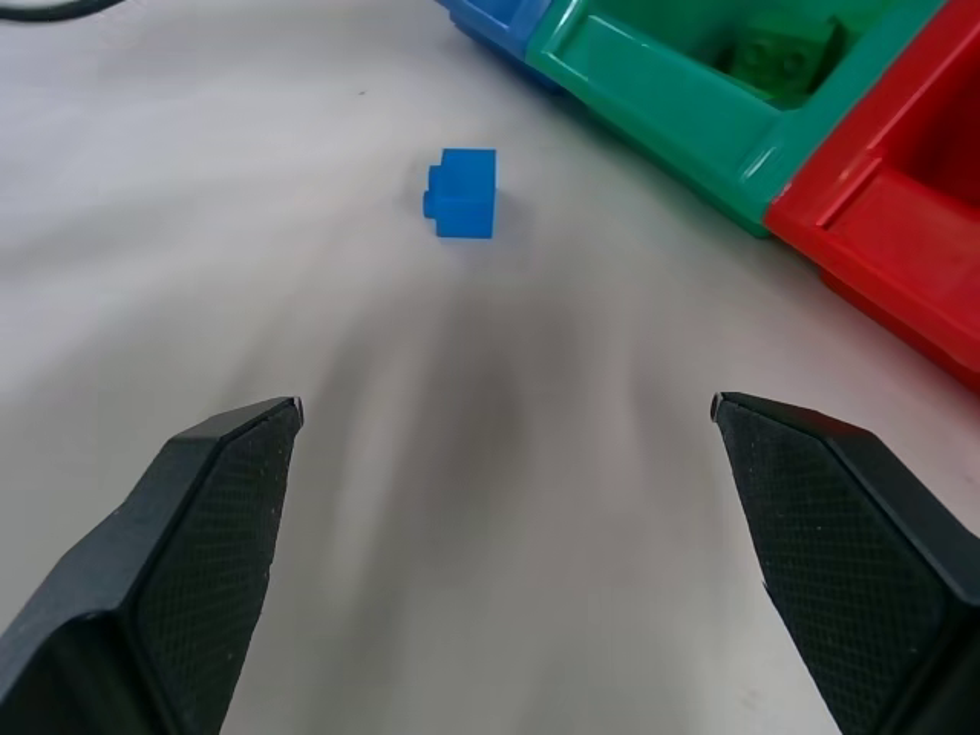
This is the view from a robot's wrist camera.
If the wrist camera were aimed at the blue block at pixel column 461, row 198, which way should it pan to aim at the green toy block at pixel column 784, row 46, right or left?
right
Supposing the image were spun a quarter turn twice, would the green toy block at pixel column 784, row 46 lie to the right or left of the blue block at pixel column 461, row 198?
left
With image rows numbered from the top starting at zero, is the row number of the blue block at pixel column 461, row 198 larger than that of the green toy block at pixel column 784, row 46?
yes
